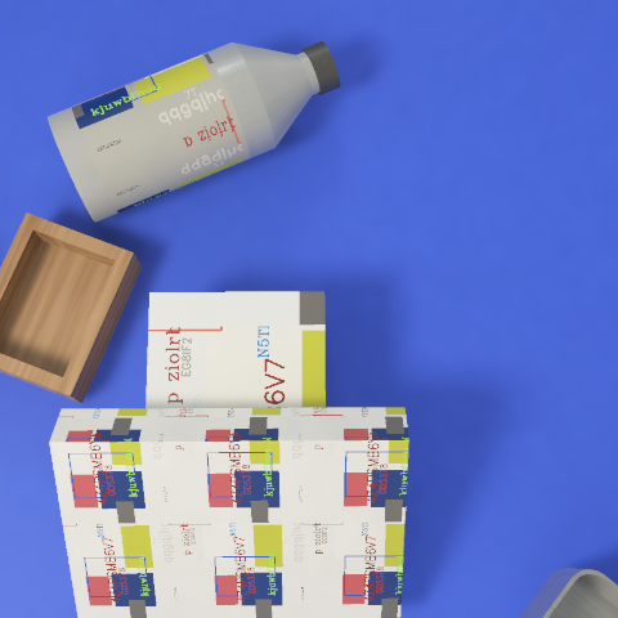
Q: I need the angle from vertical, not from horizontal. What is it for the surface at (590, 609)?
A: 90°
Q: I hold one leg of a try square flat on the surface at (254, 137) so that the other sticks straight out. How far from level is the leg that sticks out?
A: 24°
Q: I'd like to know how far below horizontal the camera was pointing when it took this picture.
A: 77°
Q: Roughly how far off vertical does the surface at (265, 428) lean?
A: 43°
